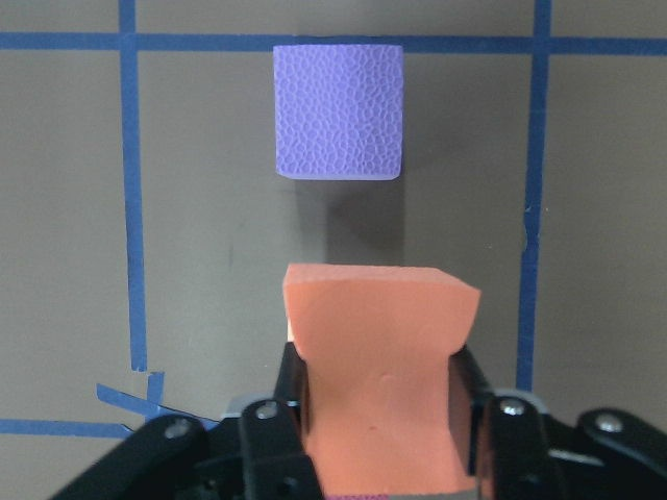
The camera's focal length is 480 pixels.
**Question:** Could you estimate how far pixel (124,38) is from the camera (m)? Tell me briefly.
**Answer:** It's about 0.279 metres away.

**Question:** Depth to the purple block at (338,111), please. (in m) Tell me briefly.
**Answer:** Roughly 0.220 metres.

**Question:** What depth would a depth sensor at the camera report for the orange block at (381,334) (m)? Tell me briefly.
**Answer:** Roughly 0.142 metres from the viewpoint.

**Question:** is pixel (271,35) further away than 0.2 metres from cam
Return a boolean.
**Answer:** True

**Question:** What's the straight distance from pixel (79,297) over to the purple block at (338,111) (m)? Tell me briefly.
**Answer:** Best guess: 0.191 metres.

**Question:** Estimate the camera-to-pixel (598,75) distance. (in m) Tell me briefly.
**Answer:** Approximately 0.276 metres.

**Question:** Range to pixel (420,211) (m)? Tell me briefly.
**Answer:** About 0.282 metres from the camera.

